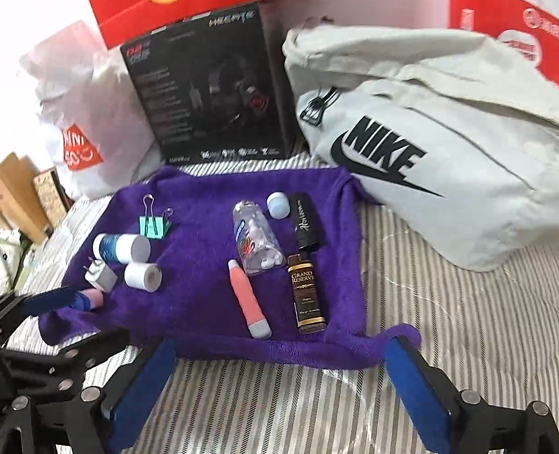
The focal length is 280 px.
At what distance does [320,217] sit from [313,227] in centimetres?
1.9

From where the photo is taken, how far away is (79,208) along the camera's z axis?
0.451 meters

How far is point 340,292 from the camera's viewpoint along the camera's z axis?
22.3 cm

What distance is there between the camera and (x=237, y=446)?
16.2 centimetres

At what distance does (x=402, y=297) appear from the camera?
0.233 m

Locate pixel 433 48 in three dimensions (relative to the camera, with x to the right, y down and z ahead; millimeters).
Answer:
(146, -178, 201)

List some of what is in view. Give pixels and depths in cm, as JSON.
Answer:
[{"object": "grey Nike bag", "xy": [457, 155], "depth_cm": 19.1}, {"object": "black headset box", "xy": [211, 101], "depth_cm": 35.9}, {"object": "white shopping bag", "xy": [84, 132], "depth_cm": 31.9}]

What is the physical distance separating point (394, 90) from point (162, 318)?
0.325m

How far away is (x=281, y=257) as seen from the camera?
0.867 ft

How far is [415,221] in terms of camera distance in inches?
10.24

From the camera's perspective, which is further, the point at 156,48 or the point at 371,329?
the point at 156,48

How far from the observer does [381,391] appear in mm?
177

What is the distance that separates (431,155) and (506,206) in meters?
0.078

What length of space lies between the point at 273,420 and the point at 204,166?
38.2 cm

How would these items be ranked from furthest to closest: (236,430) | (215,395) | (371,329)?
(371,329) > (215,395) > (236,430)

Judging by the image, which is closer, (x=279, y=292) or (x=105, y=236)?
(x=279, y=292)

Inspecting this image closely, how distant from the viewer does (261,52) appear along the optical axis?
0.298 meters

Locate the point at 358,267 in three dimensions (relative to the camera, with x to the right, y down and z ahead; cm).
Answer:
(6.5, 3.2, 22.2)
